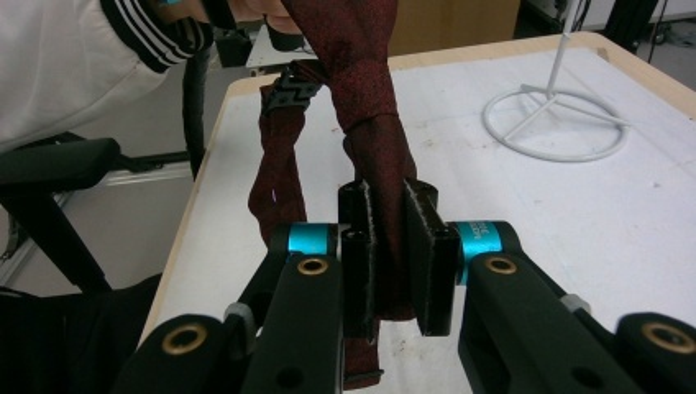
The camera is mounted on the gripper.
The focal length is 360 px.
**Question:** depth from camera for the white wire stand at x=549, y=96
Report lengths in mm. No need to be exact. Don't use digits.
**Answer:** Three hundred sixty-five millimetres.

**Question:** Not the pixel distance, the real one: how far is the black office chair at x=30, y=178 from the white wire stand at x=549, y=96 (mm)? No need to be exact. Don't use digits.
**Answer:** Five hundred ninety-one millimetres.

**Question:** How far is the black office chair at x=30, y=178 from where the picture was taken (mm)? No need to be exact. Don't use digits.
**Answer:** Four hundred nineteen millimetres.

